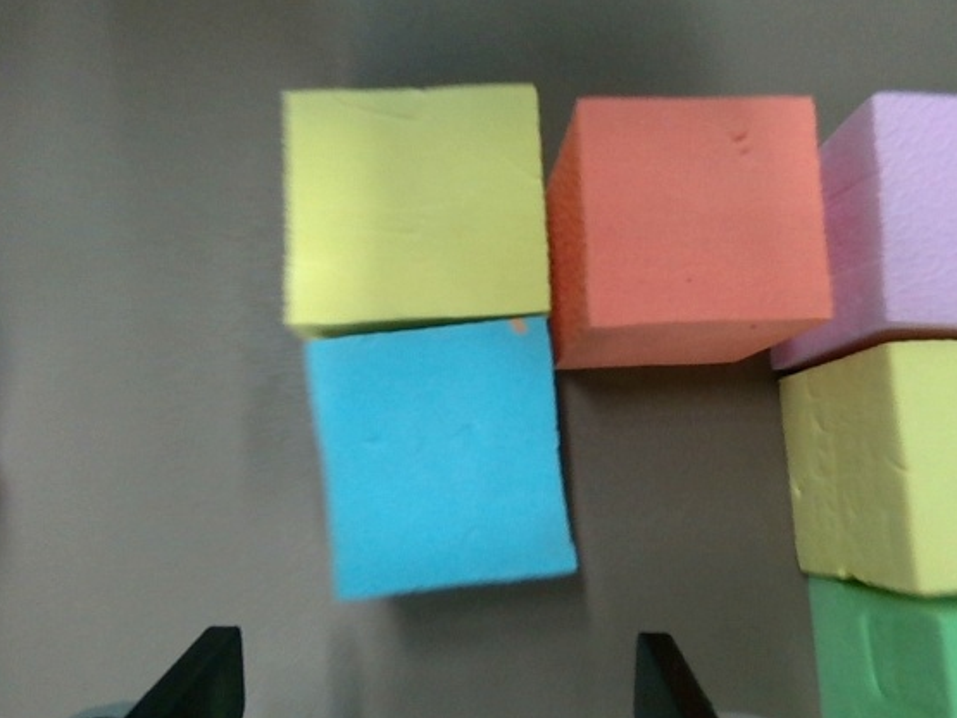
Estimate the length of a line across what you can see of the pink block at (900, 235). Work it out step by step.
Actual size ≈ 6.1 cm
Opposite edges: (900, 94), (900, 337)
Apparent size = 337 - 94 = 243 px
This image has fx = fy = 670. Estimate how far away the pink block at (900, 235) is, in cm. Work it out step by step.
Depth = focal length · actual size / apparent size = 670 · 6.1 / 243 = 16.8 cm
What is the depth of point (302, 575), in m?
0.210
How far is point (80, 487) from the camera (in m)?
0.210
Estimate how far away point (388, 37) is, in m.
0.228
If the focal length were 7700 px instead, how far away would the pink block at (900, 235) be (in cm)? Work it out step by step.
Depth = focal length · actual size / apparent size = 7700 · 6.1 / 243 = 193.3 cm
